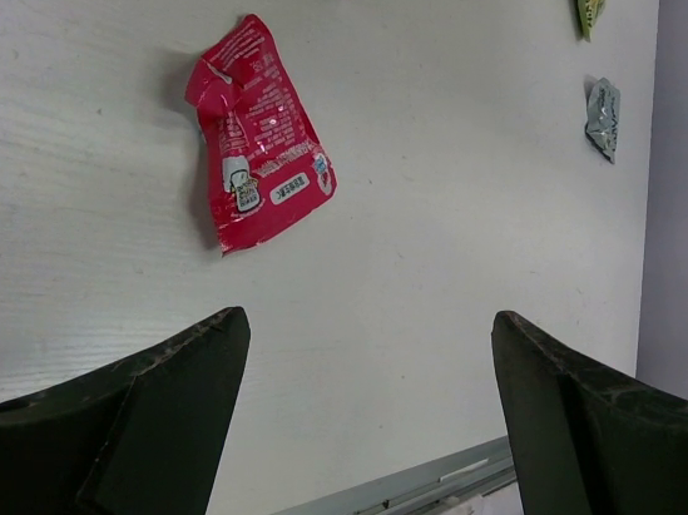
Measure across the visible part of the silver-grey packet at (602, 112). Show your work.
Real size ≈ 8.2 cm
Endpoints: (600, 149), (605, 79)
Size in the image = √((605 - 600)² + (149 - 79)²) = 70 px
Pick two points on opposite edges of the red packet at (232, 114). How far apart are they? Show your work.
Real size ≈ 9.1 cm
Endpoints: (204, 53), (285, 227)
Size in the image = √((285 - 204)² + (227 - 53)²) = 192 px
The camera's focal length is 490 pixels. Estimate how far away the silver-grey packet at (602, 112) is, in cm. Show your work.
Depth = focal length · real size / size in the image = 490 · 8.2 / 70 = 57.4 cm
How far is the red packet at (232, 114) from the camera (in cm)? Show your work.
Depth = focal length · real size / size in the image = 490 · 9.1 / 192 = 23.2 cm
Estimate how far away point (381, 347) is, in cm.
33.4
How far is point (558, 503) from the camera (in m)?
0.09
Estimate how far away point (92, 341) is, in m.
0.21
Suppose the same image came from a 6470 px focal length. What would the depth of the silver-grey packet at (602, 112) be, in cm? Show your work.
Depth = focal length · real size / size in the image = 6470 · 8.2 / 70 = 757.9 cm
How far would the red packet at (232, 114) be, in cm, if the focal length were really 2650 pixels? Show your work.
Depth = focal length · real size / size in the image = 2650 · 9.1 / 192 = 125.6 cm
